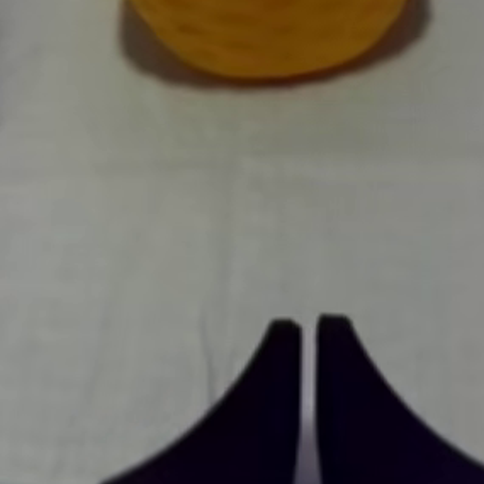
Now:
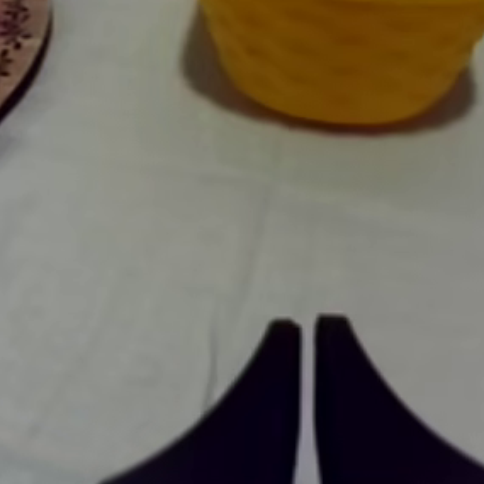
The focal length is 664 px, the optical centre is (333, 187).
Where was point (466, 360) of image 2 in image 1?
[457, 312]
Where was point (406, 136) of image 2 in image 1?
[364, 74]
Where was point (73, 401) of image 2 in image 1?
[87, 430]
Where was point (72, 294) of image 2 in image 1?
[62, 322]
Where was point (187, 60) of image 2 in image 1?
[126, 37]
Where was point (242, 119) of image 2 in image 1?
[192, 92]
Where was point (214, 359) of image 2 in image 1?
[209, 360]
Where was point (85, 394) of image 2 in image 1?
[96, 421]
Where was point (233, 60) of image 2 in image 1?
[169, 37]
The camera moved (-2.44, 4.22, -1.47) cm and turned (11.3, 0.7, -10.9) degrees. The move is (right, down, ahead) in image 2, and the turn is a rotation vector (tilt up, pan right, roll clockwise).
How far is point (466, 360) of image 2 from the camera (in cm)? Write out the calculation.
Same point in image 1: (457, 312)
Lens distortion: too large to triangulate
Depth ≈ 28.7 cm
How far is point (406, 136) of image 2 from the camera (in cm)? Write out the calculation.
Same point in image 1: (364, 74)
Lens distortion: small
Corrected for the turn = (364, 74) rotated by (-11.3, -0.7, 10.9) degrees = (364, 212)
Disparity in y = 212 - 136 = 76 px
Pixels from centre = 212 - 187 = 25 px
Depth = (focal length · move down - pixels from centre · move ahead) / disparity = (664 · 4.22 - 25 · (-1.47)) / 76 = (2802.08 - (-36.75)) / 76 = 2838.83 / 76 = 37.4 cm
